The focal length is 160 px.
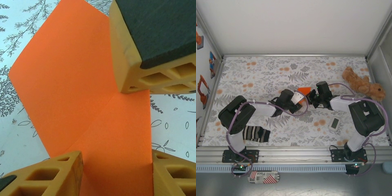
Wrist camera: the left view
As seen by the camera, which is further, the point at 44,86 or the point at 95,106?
the point at 44,86

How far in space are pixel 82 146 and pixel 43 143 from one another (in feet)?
0.13

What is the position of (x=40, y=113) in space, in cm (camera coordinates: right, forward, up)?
(-4.5, 13.0, -1.2)

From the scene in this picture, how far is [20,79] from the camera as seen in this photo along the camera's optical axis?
14.6cm

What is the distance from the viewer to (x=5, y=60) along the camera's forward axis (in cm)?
17.3

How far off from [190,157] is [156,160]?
5.5cm

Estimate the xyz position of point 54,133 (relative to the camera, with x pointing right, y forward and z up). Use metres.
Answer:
(-0.031, 0.120, -0.026)

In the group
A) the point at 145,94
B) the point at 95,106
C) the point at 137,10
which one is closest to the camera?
the point at 137,10

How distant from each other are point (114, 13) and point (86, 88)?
5.7cm

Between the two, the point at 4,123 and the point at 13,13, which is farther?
the point at 13,13

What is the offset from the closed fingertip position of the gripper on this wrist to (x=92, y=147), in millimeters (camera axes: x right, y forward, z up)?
(-12, 3, 5)

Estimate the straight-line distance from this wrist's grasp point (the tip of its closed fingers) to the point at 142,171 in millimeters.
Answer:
20

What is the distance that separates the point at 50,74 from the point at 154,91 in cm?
8.5

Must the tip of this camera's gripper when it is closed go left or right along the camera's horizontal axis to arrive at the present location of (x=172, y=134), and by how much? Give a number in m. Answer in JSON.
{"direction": "right", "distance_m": 0.048}

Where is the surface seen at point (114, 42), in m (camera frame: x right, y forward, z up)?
(0.007, 0.065, 0.023)

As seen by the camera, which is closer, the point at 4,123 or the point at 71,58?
the point at 71,58

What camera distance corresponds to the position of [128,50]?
0.05 meters

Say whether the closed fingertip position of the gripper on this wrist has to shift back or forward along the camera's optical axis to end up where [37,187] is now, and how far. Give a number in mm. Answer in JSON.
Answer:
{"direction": "back", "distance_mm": 33}

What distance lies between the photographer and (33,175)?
7.0cm

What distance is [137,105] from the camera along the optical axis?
8.5 cm

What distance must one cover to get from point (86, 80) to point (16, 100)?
0.257 ft

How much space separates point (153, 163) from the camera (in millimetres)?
71

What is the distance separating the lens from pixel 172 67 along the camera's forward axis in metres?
0.05

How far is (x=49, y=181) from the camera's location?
0.202 feet

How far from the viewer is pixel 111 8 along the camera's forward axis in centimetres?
6.5

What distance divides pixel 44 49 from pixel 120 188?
120 millimetres

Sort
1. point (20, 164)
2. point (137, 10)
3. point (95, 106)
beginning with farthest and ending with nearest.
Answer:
point (20, 164)
point (95, 106)
point (137, 10)
